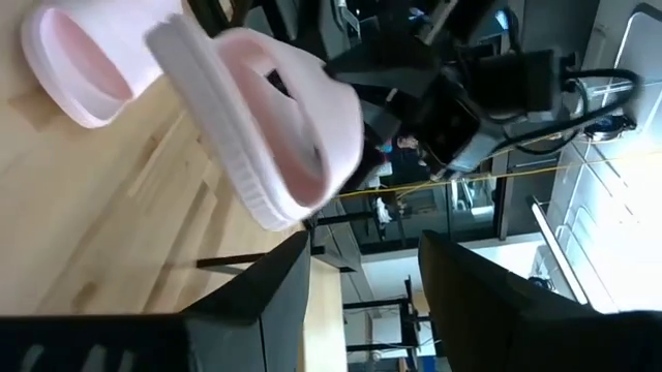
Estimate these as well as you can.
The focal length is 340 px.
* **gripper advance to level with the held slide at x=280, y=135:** 9.2 centimeters
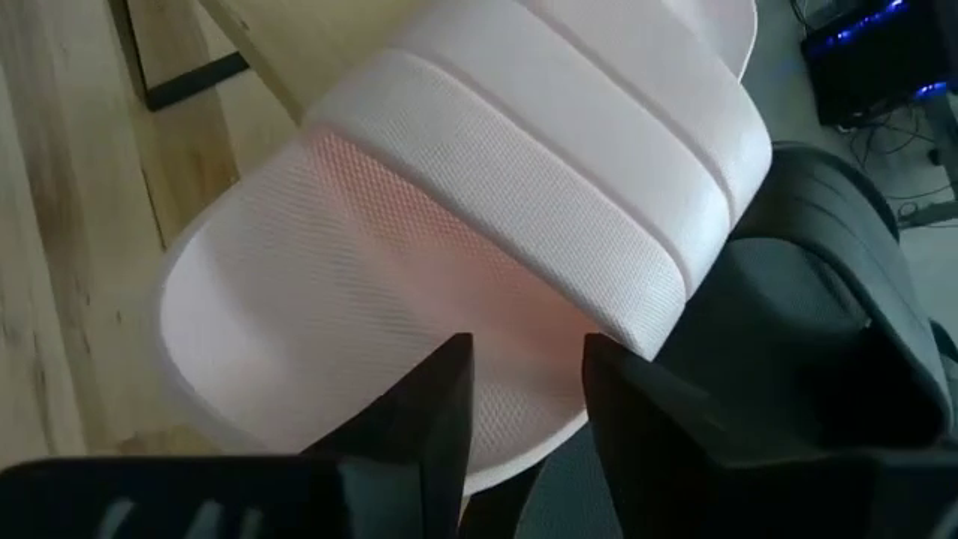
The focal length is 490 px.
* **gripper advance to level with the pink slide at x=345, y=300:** 0.9 centimeters
